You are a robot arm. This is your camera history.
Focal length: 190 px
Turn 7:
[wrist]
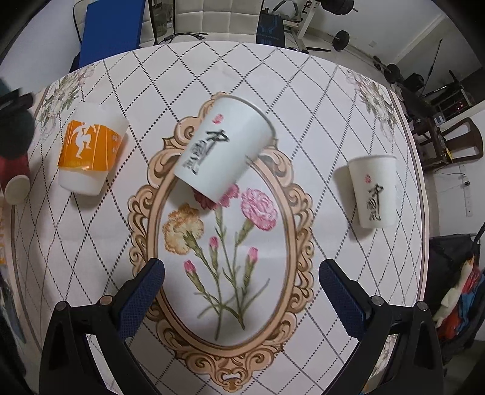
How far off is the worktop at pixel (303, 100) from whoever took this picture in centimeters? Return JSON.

{"value_cm": 23.0}

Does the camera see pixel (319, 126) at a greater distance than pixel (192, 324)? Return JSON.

{"value": true}

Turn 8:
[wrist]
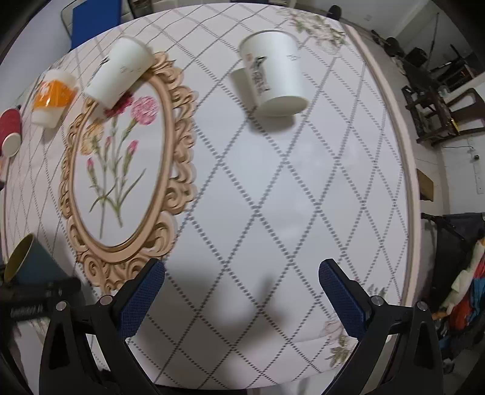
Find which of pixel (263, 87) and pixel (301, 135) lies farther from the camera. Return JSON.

{"value": "pixel (301, 135)"}

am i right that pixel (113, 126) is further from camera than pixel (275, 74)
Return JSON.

{"value": true}

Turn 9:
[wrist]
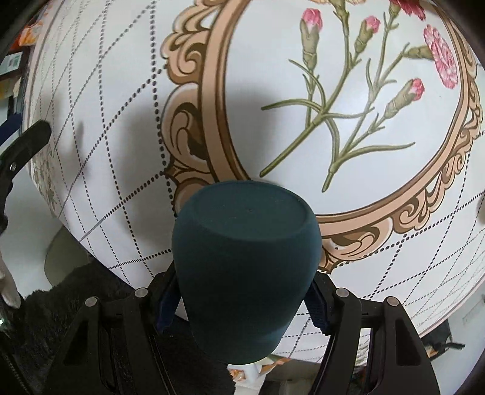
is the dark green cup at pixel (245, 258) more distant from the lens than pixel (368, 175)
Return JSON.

{"value": false}

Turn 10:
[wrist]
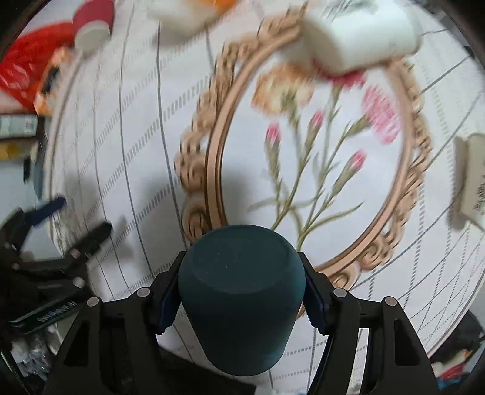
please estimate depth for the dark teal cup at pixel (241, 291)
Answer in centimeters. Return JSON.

{"value_cm": 6.8}

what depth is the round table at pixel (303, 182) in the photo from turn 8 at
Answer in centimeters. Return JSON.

{"value_cm": 18.5}

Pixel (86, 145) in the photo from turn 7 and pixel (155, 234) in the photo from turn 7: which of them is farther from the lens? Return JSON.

{"value": "pixel (155, 234) in the photo from turn 7"}

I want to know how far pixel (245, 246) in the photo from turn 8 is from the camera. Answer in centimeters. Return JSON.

{"value_cm": 17.8}

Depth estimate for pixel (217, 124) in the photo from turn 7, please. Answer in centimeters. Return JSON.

{"value_cm": 14.1}

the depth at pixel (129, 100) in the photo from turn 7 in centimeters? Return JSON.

{"value_cm": 19.3}

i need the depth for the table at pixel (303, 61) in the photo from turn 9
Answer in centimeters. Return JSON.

{"value_cm": 6.7}

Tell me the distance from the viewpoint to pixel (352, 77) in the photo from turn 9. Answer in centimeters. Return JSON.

{"value_cm": 6.5}

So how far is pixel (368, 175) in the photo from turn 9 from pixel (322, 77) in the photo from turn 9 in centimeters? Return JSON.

{"value_cm": 5.9}

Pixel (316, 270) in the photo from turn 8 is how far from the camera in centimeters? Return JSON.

{"value_cm": 18.0}

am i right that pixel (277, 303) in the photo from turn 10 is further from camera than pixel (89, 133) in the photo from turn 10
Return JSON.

{"value": false}

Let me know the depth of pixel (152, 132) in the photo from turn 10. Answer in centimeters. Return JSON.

{"value_cm": 15.8}

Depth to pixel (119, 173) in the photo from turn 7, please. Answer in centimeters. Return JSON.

{"value_cm": 18.2}

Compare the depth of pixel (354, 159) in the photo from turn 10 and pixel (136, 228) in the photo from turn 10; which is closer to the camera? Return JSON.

{"value": "pixel (354, 159) in the photo from turn 10"}

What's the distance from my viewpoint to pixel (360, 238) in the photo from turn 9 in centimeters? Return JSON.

{"value_cm": 10.8}

